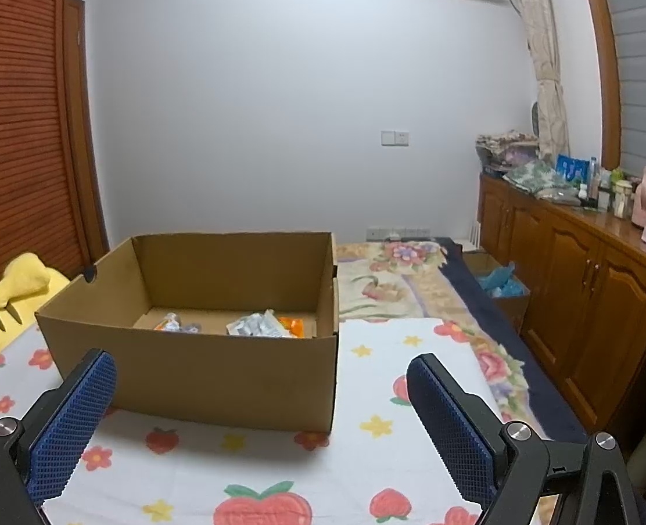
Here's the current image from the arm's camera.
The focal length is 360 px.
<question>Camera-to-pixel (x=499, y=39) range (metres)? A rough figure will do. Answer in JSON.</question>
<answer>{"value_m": 1.8}</answer>
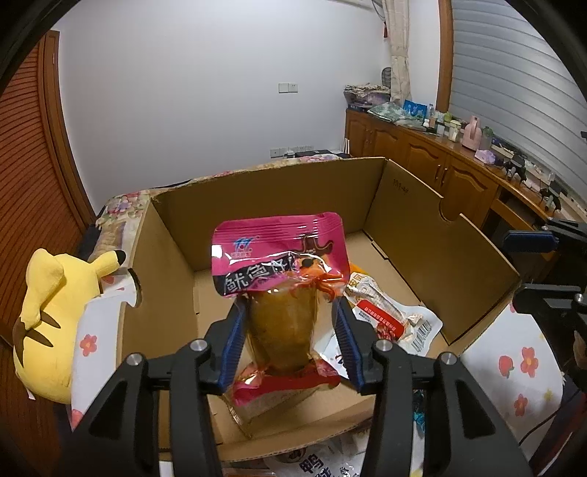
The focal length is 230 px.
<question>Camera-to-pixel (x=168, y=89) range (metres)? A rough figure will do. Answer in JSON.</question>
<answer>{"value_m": 1.2}</answer>
